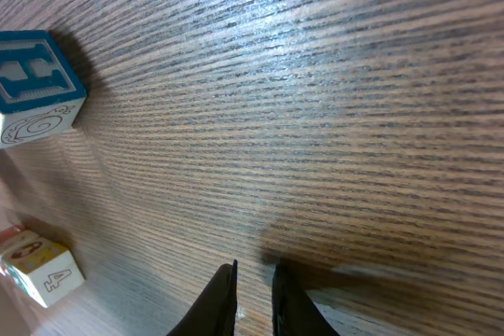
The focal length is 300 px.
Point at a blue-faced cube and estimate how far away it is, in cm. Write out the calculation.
Position in the image: (22, 93)
Endpoints: (20, 31), (24, 141)
Apparent span = √((24 − 20)² + (141 − 31)²) = 110 px
True span ≈ 4.0 cm
Distance from the camera = focal length × true span / apparent span = 300 × 4.0 / 110 = 10.9 cm
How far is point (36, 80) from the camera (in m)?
0.11
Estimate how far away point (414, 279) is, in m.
0.07
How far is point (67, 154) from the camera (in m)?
0.15
